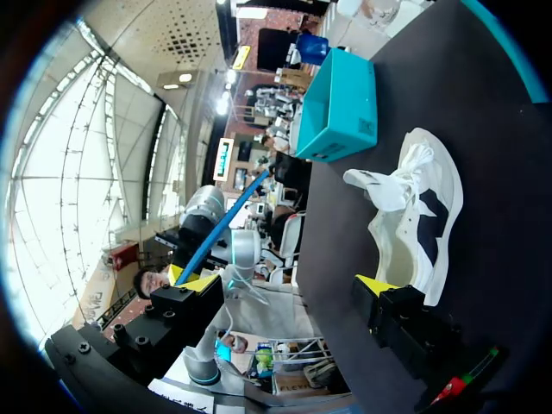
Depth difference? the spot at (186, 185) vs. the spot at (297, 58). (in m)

Roughly 4.25 metres farther from the camera.

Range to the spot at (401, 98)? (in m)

Roughly 0.29 metres from the viewpoint.

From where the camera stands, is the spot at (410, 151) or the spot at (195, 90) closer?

Pretty sure it's the spot at (410, 151).

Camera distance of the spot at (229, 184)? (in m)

The depth is 6.82 metres.

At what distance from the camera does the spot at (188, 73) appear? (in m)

That's 4.30 metres.

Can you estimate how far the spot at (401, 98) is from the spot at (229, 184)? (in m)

It comes to 7.05 metres.

